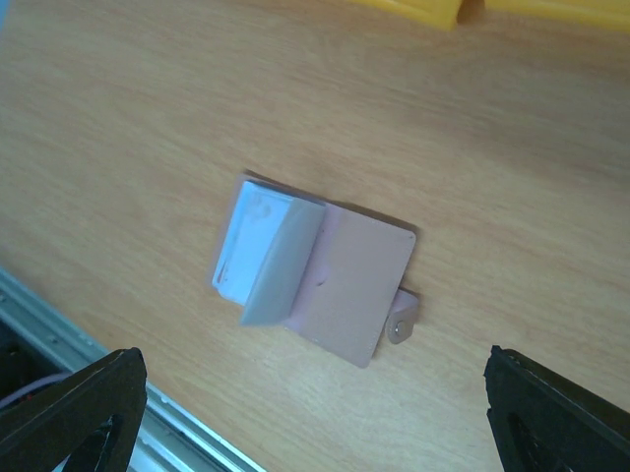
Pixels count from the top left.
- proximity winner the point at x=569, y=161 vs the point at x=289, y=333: point at x=569, y=161
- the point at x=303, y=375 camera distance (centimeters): 30
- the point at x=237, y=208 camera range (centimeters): 33
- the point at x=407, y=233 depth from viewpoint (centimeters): 27
